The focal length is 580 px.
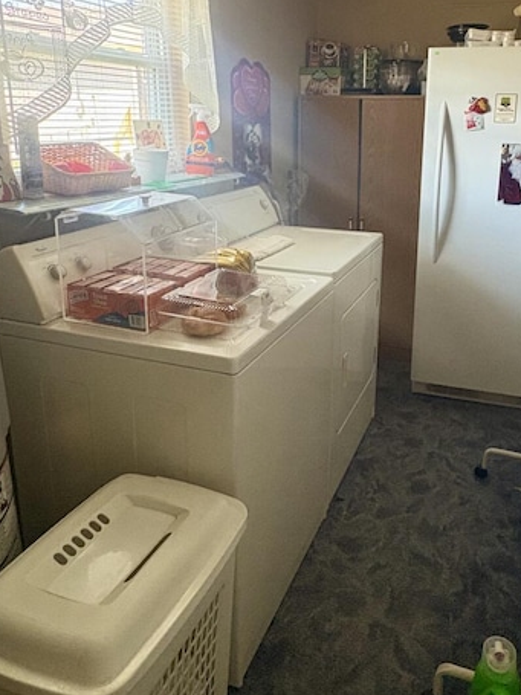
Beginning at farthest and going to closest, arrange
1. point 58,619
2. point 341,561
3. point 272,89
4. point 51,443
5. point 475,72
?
point 272,89 > point 475,72 > point 341,561 > point 51,443 > point 58,619

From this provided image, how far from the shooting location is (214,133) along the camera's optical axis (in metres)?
2.60

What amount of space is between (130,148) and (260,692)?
5.83ft

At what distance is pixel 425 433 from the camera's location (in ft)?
9.14

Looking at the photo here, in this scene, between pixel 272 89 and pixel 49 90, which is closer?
pixel 49 90

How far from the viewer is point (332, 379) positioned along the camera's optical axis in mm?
2060

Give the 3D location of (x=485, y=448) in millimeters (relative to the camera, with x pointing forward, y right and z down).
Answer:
(2633, 1035, 451)

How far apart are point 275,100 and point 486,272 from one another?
1.50 metres

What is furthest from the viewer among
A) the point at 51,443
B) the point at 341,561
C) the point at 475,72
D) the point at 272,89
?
the point at 272,89

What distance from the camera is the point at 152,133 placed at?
219cm

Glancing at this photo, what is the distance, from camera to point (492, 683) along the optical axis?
1.31 m

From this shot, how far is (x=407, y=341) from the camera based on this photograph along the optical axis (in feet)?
11.3

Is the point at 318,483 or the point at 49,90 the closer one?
the point at 49,90

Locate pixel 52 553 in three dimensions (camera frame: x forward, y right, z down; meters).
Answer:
(1.21, -0.38, 0.37)

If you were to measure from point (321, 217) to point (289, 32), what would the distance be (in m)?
1.09

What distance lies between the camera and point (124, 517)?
1.33 m

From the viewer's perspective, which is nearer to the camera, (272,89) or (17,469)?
(17,469)

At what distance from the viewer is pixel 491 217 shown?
269 cm

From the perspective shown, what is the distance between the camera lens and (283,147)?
10.8ft

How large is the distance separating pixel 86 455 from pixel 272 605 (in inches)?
27.8

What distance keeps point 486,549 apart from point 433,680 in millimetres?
559

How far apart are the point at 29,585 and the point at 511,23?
3.47 metres

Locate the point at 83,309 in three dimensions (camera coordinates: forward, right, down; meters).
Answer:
(1.57, -0.45, -0.11)
